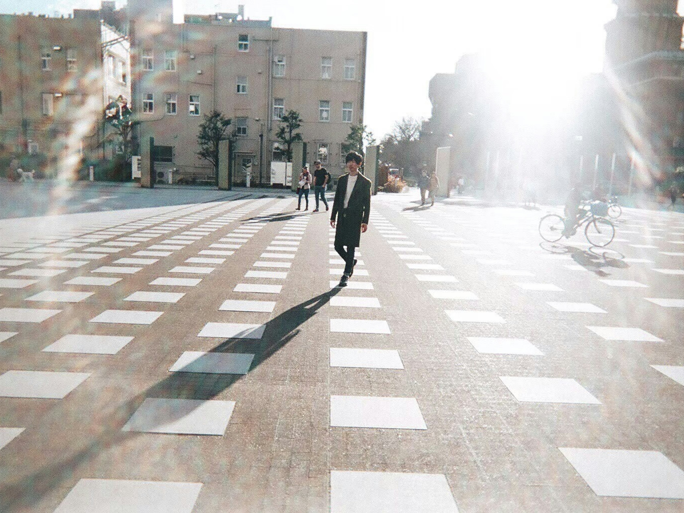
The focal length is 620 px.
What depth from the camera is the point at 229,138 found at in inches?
1964

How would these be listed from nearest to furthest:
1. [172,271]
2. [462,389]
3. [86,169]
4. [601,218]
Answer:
[462,389], [172,271], [601,218], [86,169]

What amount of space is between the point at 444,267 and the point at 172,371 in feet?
23.7

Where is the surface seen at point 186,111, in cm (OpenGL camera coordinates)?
(-1343, 1252, -5380)

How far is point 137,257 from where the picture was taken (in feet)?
38.0

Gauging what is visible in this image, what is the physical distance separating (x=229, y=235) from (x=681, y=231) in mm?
16425

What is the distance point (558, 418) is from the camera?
14.5ft

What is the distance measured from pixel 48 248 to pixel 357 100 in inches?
1718

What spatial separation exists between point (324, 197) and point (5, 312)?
17.7 meters

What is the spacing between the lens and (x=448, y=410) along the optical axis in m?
4.47

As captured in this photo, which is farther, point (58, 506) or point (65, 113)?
point (65, 113)

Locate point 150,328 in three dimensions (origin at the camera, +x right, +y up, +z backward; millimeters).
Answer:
(-1996, -756, -6488)

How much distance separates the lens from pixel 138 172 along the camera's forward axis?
43.3 metres

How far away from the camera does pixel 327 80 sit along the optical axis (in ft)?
176

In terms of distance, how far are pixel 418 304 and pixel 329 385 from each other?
138 inches

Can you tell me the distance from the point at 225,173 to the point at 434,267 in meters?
32.3

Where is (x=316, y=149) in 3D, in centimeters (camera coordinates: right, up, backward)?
(-221, 917, -5317)

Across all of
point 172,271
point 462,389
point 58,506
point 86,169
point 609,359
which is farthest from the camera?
point 86,169

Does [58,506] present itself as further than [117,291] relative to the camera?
No

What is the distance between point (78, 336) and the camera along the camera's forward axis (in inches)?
240

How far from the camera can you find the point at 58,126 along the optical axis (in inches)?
1968

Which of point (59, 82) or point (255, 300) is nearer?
point (255, 300)

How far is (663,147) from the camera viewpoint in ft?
226
